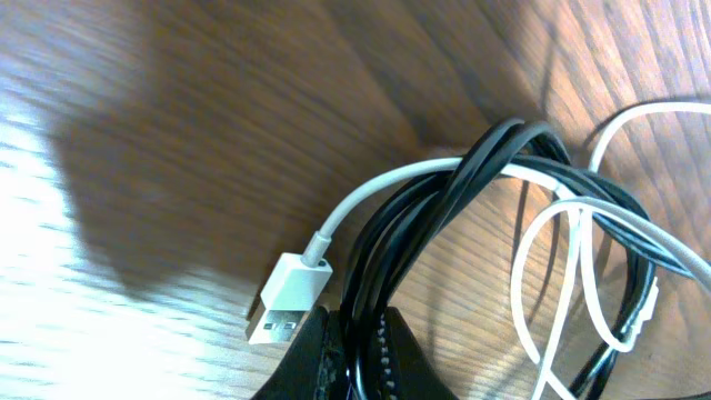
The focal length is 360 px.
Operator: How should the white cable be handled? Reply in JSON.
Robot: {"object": "white cable", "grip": "gentle", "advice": "Work it free of the black cable slowly, without yanking or sharply bending it."}
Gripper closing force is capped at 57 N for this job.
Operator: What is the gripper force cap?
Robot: 57 N
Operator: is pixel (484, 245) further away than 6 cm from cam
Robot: yep
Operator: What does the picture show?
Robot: A coiled bundle of black cable and a white cable with a USB plug lie on a brown wood-grain surface.
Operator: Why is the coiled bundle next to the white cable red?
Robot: It isn't red; the coiled bundle is black.
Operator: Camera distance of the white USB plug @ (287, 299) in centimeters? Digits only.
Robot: 9.3
